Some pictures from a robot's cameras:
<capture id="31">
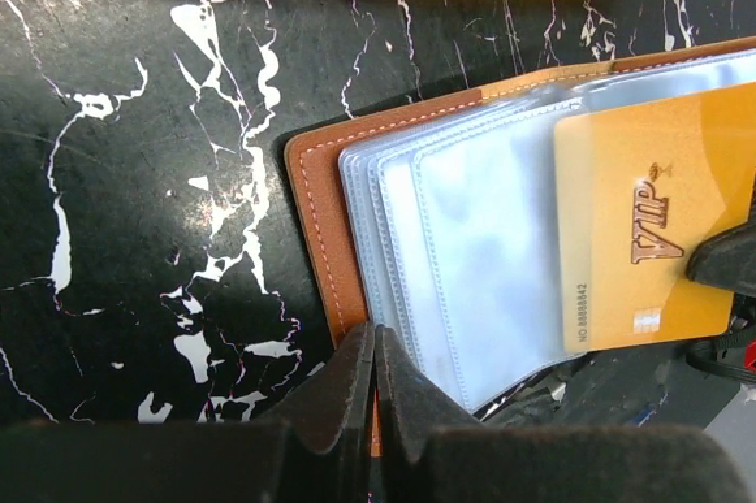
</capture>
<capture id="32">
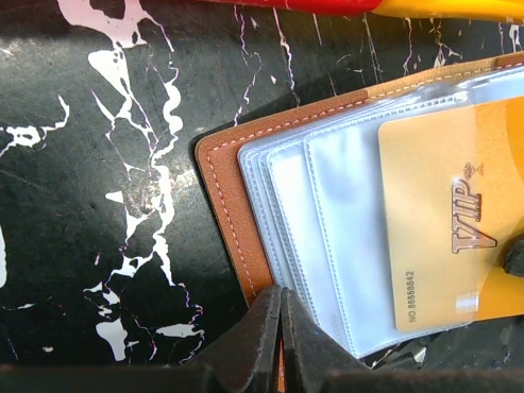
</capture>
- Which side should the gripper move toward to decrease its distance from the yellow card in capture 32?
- Right
